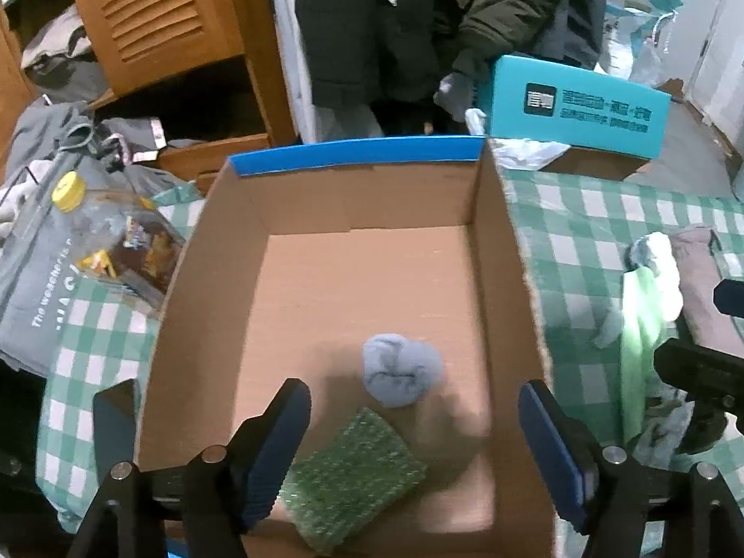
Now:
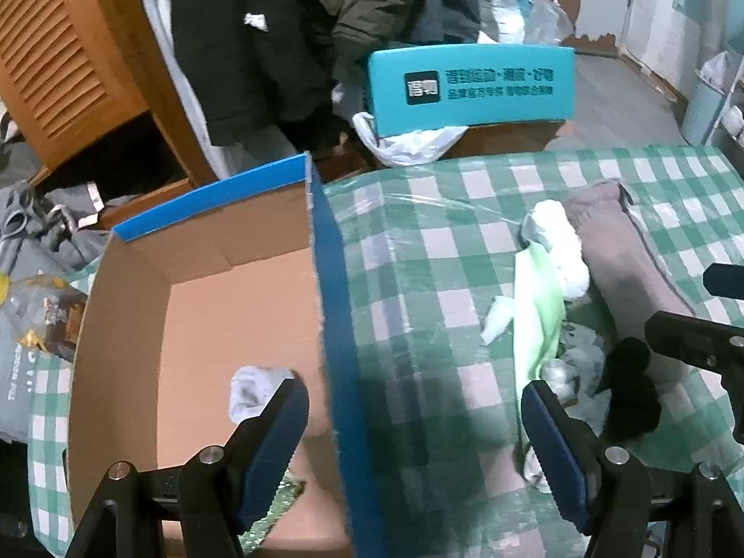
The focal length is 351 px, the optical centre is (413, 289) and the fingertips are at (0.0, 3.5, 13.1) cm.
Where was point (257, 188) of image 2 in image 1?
[417, 156]
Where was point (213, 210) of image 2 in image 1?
[360, 165]
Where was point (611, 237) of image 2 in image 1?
[702, 275]
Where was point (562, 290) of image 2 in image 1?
[663, 313]
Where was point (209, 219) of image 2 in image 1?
[350, 174]
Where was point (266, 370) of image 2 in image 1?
[410, 340]
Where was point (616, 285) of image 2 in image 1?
[702, 318]
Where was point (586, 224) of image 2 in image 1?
[684, 259]
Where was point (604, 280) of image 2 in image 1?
[693, 311]
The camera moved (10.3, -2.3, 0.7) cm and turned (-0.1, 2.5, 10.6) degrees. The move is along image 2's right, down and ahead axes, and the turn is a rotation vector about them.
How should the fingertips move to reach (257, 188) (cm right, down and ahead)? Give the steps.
Match in image 1: (417, 156)
Lens distortion: too large to triangulate
Depth: about 25.9 cm
Right of the camera: about -12.7 cm
Down from the camera: about -8.3 cm
Offset = (right, down, depth) - fingertips = (-12.7, -8.3, 25.9) - (0.0, 3.5, 13.1) = (-12.7, -11.8, 12.8) cm
Would the fingertips close on that exact spot? no
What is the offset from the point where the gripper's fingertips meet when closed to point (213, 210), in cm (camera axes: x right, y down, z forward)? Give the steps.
Match in image 1: (360, 165)
Lens distortion: too large to triangulate
Depth: about 26.6 cm
Right of the camera: about -17.5 cm
Down from the camera: about -7.0 cm
Offset = (right, down, depth) - fingertips = (-17.5, -7.0, 26.6) - (0.0, 3.5, 13.1) = (-17.5, -10.5, 13.5) cm
Would the fingertips close on that exact spot? no
